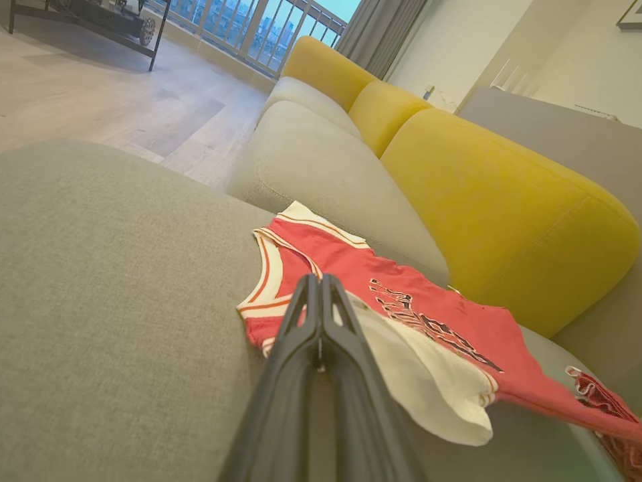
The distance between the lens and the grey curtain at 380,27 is 3.28m.
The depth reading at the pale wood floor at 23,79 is 1.16m.
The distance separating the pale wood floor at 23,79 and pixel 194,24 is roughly 2.77m.
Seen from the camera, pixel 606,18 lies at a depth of 1.48m.
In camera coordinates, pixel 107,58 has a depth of 1.80m.
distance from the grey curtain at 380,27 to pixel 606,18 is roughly 2.22m
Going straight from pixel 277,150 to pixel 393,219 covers 0.33m.
